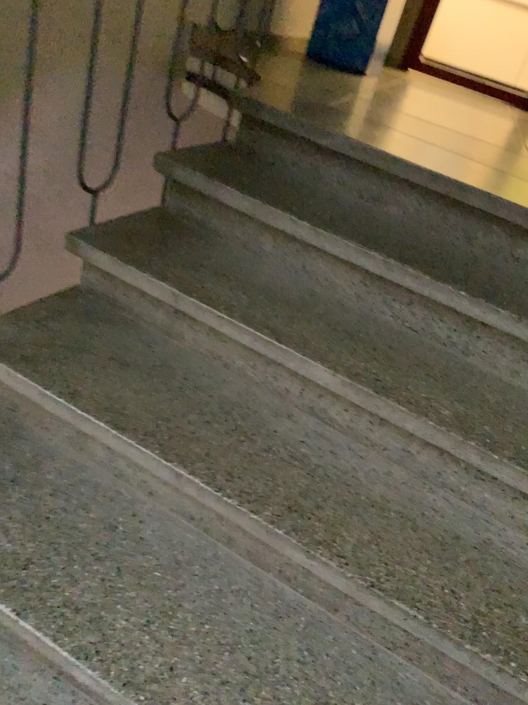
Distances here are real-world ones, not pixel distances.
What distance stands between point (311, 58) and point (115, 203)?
5.29ft

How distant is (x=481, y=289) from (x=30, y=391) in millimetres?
1054

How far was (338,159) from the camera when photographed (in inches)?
67.6

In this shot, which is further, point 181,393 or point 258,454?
point 181,393

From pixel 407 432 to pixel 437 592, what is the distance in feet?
1.02

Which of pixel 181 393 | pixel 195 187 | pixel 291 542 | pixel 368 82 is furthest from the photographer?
pixel 368 82

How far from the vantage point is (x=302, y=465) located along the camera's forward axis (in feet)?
3.92

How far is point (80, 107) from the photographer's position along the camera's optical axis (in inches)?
68.7

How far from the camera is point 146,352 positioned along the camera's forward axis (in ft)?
4.52

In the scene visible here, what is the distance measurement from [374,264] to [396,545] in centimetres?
67

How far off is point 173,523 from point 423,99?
2617 mm

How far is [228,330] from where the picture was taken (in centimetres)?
130

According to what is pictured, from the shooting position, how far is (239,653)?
100cm

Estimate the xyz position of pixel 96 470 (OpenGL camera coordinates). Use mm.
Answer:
(-354, -267, -1242)

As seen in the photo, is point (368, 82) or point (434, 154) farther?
point (368, 82)

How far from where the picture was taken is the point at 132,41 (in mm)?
2000

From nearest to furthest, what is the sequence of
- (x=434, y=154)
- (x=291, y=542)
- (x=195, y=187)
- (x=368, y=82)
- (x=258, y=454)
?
1. (x=291, y=542)
2. (x=258, y=454)
3. (x=195, y=187)
4. (x=434, y=154)
5. (x=368, y=82)

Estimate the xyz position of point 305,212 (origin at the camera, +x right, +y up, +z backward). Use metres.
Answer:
(0.11, 0.36, -1.57)

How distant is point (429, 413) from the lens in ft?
3.87

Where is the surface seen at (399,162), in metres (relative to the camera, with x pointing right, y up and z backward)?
(0.37, 0.49, -1.59)

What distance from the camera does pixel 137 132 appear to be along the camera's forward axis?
90.1 inches

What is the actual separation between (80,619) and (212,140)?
69.5 inches
